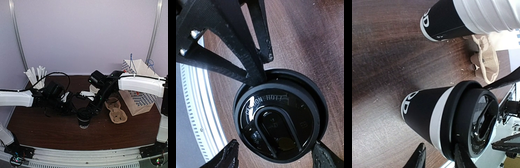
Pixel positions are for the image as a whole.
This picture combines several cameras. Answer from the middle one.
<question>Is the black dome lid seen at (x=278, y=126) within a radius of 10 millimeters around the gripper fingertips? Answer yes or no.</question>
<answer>No</answer>
